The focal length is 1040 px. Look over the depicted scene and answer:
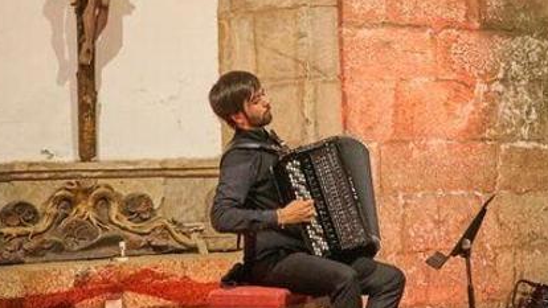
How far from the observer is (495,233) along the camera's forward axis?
6.37m

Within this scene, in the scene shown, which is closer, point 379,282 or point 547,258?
point 379,282

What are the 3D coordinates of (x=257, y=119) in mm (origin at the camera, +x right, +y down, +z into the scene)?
(-64, -136, 4120)

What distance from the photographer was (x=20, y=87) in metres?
5.96

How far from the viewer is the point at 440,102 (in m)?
6.28

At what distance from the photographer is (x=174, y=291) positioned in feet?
18.4

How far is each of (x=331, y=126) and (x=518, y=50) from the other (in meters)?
1.46

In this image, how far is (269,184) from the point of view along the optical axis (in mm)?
4133

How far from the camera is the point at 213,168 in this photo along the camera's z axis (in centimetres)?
622

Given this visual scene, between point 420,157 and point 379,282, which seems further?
point 420,157

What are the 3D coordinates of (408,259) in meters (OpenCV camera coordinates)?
(0.80, 0.63, 6.13)

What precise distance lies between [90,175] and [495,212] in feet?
8.06

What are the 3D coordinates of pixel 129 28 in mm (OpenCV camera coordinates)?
(-848, -739, 6177)

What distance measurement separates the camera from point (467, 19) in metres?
6.38

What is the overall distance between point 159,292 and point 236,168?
1.75m

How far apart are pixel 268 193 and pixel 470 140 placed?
8.33 feet

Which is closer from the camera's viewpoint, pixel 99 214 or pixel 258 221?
pixel 258 221

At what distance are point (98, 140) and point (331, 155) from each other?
250 centimetres

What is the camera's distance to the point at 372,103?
6106 millimetres

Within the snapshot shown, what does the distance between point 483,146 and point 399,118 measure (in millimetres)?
614

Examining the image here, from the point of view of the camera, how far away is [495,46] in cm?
644
